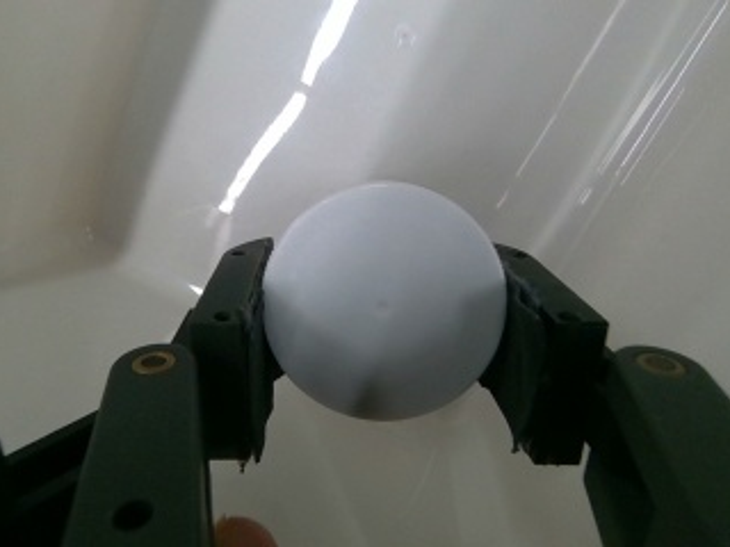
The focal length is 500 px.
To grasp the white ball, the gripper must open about 4.4 centimeters.
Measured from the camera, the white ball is 8.9 centimeters away.
